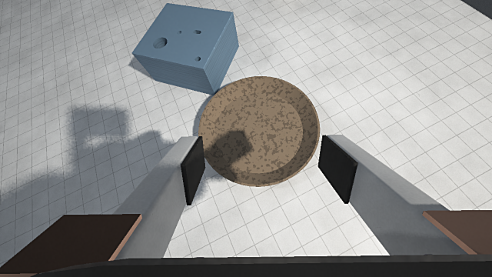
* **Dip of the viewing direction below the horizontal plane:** 68°
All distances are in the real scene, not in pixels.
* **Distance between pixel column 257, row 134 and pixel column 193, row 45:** 13 cm
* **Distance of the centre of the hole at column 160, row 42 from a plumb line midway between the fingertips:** 19 cm
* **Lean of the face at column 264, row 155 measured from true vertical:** 90°
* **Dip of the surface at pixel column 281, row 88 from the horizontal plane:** 42°
